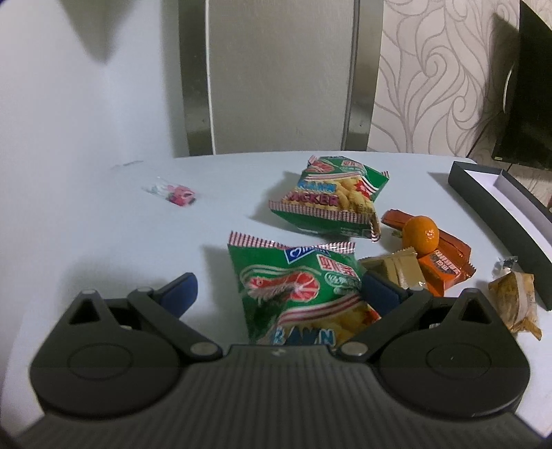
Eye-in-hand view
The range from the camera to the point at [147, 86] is 45 cm.
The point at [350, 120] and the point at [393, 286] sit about 46 cm from each other.
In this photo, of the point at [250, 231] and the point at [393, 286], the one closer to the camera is the point at [393, 286].
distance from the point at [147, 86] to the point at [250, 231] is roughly 42 cm
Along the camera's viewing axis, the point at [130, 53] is 40 cm out.
